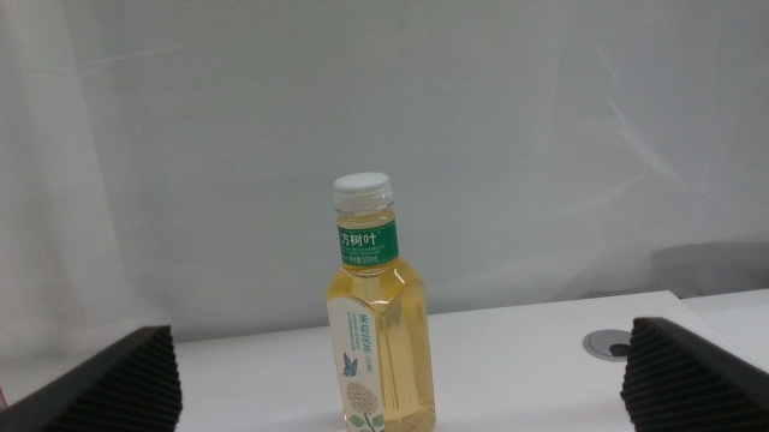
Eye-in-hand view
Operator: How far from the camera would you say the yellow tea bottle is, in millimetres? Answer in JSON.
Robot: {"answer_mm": 355}
